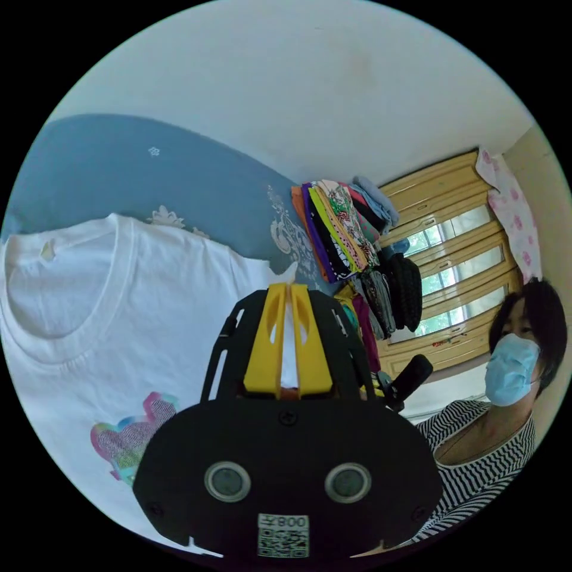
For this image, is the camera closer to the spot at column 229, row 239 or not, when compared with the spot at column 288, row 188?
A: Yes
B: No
A
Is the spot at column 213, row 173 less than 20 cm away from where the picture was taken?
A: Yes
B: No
B
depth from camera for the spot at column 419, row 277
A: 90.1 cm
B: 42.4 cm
A
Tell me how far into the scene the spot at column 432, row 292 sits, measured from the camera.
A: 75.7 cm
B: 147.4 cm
B
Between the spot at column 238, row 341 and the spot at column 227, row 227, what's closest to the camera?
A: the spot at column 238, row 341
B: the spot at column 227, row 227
A
